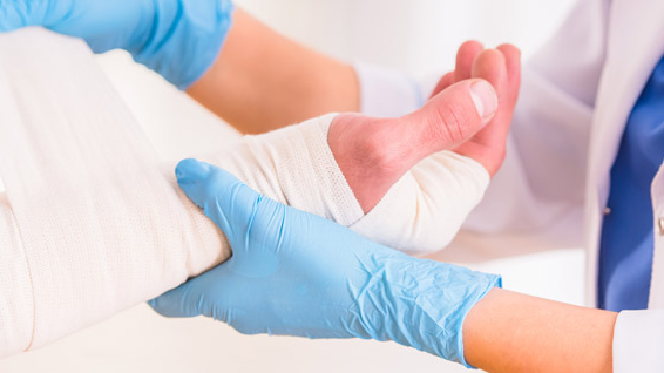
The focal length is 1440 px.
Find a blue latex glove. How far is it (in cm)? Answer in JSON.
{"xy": [318, 277], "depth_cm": 83.3}
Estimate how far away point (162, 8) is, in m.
1.049
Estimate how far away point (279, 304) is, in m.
0.848
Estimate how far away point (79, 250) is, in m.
0.825
